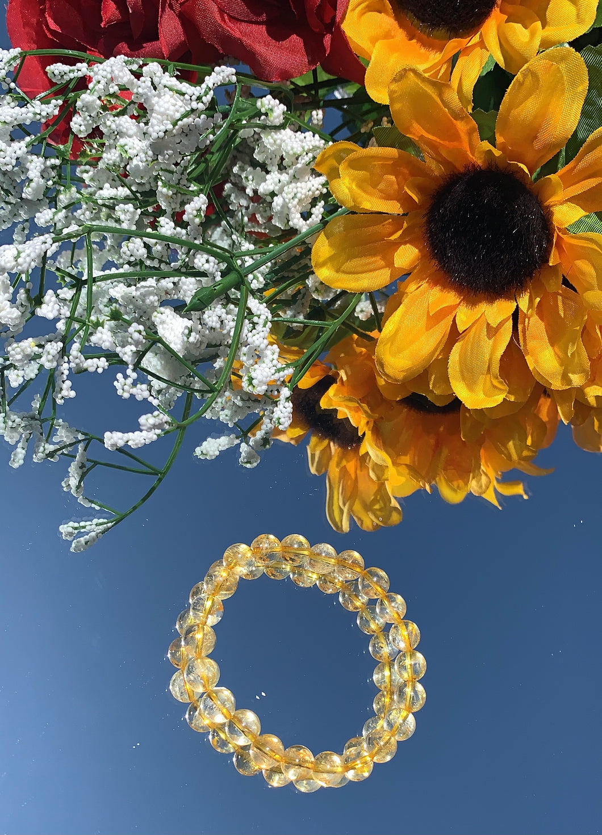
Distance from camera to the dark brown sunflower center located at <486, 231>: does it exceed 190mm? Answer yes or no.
Yes
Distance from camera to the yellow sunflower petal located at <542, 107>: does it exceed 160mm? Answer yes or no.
Yes
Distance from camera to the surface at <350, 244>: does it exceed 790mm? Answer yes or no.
No
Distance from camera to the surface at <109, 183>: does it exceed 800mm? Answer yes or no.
No
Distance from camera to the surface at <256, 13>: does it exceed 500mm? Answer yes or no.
No
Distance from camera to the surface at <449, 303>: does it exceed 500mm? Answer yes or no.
No
